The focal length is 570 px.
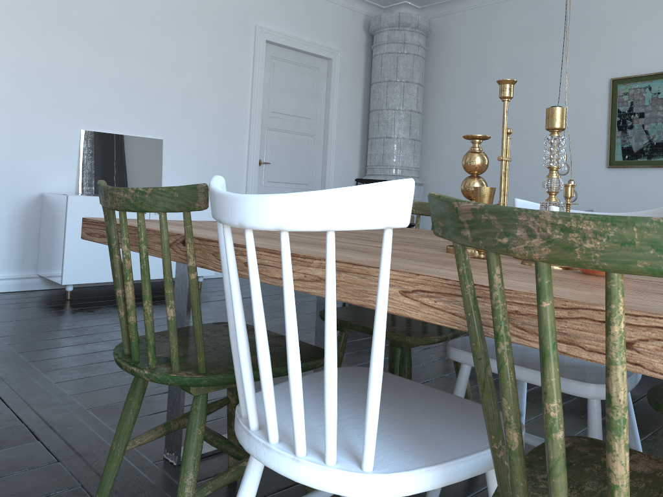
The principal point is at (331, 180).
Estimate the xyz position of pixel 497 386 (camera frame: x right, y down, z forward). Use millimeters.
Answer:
(754, 933, 2588)

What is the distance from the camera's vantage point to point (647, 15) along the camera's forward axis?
500cm

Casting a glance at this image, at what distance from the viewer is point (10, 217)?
164 inches

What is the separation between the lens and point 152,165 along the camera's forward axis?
4.88m

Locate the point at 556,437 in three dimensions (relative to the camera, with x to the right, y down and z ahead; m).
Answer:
(0.22, 0.25, 0.55)

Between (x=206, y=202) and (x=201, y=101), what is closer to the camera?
(x=206, y=202)

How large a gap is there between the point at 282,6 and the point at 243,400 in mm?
5388

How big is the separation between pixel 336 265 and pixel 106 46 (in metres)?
4.34

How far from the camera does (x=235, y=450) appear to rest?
129 cm

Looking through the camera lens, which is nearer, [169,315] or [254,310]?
[254,310]

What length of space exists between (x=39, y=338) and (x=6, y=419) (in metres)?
1.11

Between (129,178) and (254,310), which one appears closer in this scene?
(254,310)

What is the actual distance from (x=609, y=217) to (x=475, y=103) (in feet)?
19.5

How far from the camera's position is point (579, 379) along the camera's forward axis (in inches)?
49.6

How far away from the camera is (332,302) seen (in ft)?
2.48

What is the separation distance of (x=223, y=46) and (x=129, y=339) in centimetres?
451

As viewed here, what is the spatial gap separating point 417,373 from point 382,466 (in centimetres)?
201

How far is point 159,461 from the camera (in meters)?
1.70

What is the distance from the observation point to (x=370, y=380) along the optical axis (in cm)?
76

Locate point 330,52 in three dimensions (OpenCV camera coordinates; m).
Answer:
(-0.01, -1.42, 6.30)

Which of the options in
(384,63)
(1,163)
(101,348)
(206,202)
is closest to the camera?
(206,202)

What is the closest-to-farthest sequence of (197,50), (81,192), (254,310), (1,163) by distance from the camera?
(254,310), (1,163), (81,192), (197,50)

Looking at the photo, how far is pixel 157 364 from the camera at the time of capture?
1.20m
